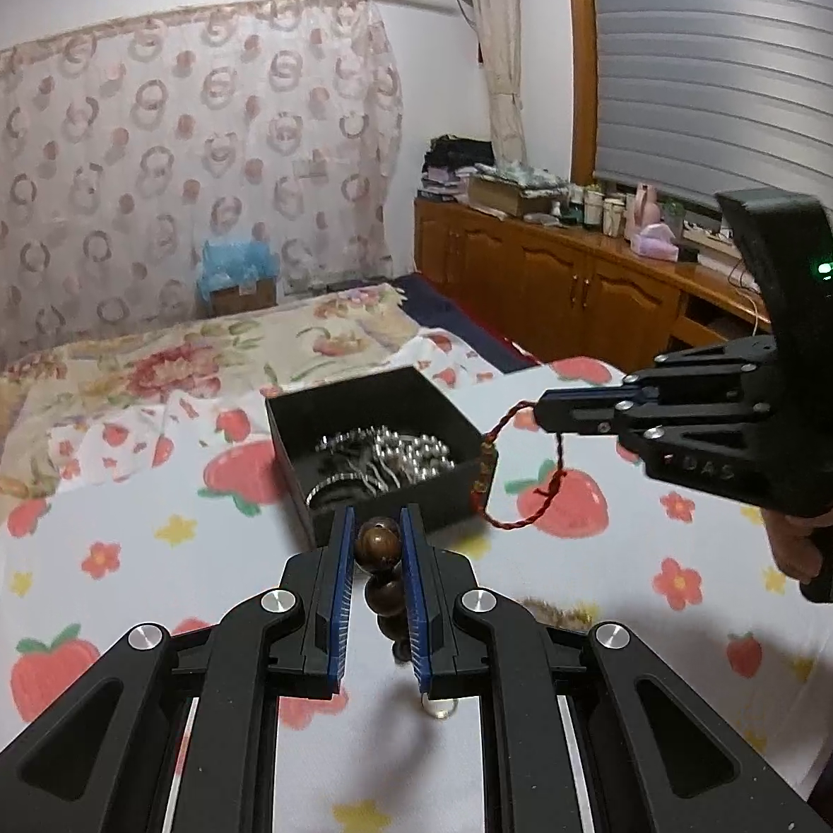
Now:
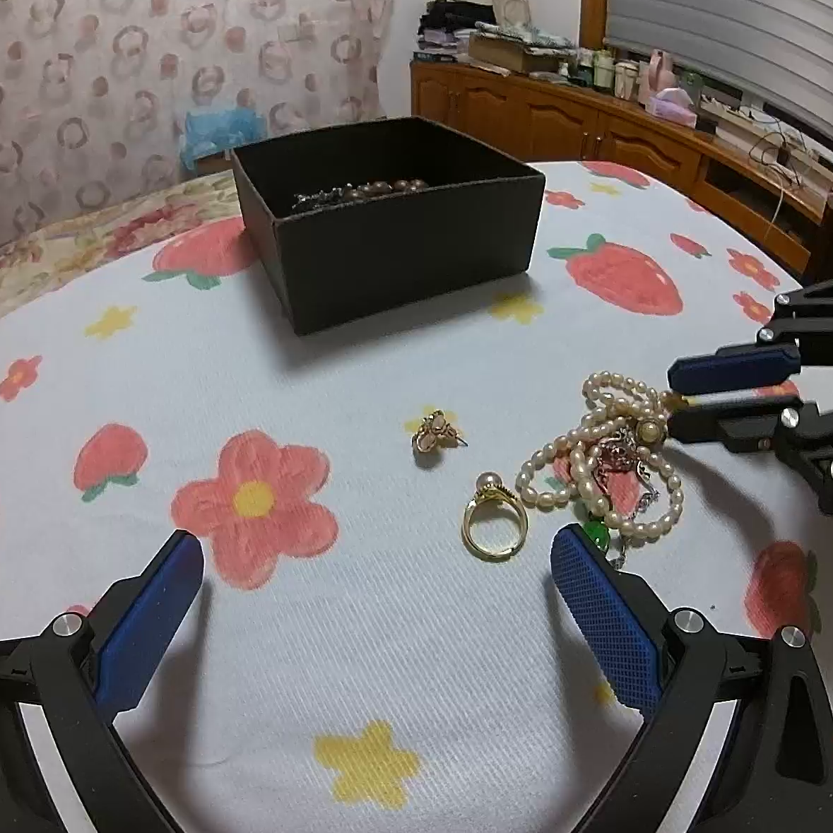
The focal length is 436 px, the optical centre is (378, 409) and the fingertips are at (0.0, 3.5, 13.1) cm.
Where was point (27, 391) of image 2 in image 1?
[113, 574]
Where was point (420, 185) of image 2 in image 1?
[410, 456]
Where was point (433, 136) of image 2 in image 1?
[423, 391]
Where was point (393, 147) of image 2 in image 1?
[394, 397]
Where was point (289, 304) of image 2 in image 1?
[316, 548]
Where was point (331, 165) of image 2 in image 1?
[345, 417]
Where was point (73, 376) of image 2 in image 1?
[150, 570]
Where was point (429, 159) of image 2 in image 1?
[420, 410]
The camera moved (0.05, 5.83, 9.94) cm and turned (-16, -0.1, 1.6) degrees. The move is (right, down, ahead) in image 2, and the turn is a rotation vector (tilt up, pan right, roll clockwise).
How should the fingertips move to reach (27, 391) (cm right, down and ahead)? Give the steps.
Match in image 1: (113, 574)
Lens distortion: too large to triangulate
Estimated depth ≈ 17.4 cm
Right of the camera ≈ -18.4 cm
Down from the camera ≈ -1.0 cm
Offset = (right, down, depth) - fingertips = (-18.4, -1.0, 17.4) - (0.0, 3.5, 13.1) = (-18.4, -4.5, 4.3) cm
Between the fingers? no
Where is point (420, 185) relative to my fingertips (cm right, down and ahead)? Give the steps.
Match in image 1: (410, 456)
Lens distortion: too large to triangulate
Estimated depth ≈ 21.4 cm
Right of the camera ≈ 2.3 cm
Down from the camera ≈ -12.2 cm
Offset = (right, down, depth) - fingertips = (2.3, -12.2, 21.4) - (0.0, 3.5, 13.1) = (2.3, -15.7, 8.3) cm
Between the fingers? no
